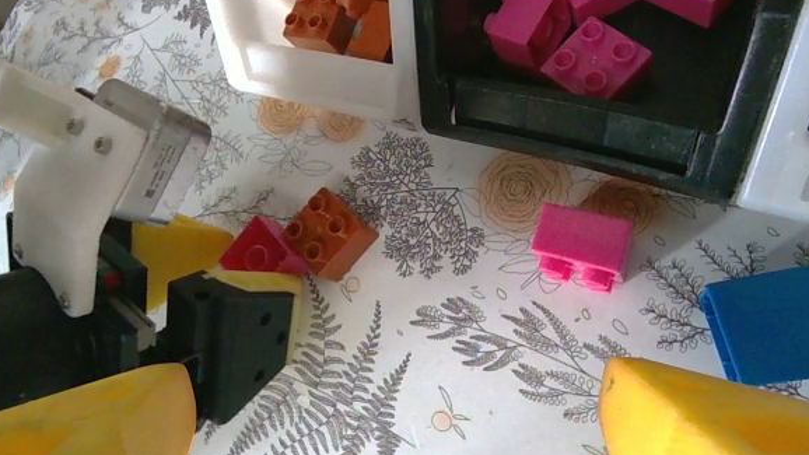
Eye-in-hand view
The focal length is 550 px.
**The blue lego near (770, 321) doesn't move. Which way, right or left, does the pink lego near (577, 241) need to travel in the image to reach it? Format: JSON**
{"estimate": "right"}

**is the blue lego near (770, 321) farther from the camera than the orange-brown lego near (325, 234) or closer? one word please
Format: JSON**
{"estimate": "closer"}

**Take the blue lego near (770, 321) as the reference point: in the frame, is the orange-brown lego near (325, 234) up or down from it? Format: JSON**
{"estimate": "up"}

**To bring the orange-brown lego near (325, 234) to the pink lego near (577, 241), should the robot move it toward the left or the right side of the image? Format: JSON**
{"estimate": "right"}

